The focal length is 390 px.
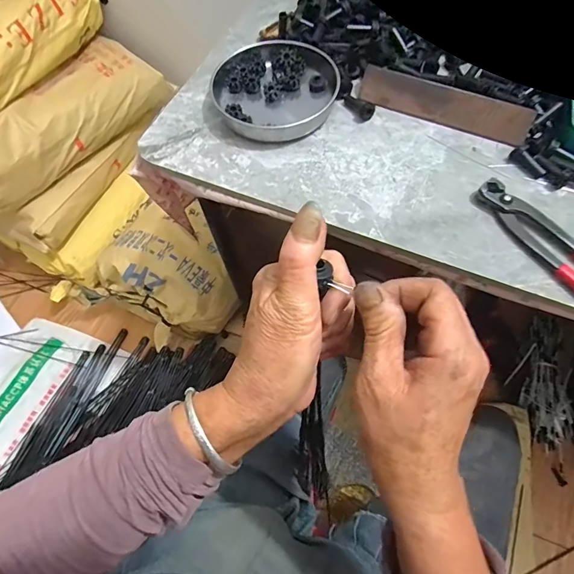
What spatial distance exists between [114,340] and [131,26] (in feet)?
4.00

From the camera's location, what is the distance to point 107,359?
3.764ft

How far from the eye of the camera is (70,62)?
1043mm

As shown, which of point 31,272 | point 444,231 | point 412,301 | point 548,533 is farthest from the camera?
point 31,272

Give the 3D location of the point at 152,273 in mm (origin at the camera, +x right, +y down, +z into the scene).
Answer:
(-341, -34, 992)

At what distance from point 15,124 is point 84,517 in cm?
97.7

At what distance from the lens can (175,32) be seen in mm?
1604

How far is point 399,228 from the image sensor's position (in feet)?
1.23

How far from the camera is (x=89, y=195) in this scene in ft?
3.60

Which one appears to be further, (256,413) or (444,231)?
(444,231)

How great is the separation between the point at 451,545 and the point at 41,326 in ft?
4.28

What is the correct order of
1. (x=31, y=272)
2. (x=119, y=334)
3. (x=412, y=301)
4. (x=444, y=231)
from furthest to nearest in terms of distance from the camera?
(x=31, y=272)
(x=119, y=334)
(x=444, y=231)
(x=412, y=301)

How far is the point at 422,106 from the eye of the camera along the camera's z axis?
434 mm

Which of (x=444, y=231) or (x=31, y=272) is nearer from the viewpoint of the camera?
(x=444, y=231)

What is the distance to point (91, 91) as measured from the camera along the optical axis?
102.1 cm

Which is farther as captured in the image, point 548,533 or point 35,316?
point 35,316

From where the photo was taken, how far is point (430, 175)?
15.87 inches

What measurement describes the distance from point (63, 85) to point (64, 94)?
33mm

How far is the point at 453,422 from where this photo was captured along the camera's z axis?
0.19 m

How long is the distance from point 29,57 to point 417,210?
39.15 inches

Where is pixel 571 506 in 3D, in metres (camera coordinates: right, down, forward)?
(0.676, 0.521, 0.928)

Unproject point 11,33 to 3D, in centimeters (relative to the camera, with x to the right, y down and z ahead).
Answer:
(-60.3, -55.6, 85.5)

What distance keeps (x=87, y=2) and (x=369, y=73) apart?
97.2 cm
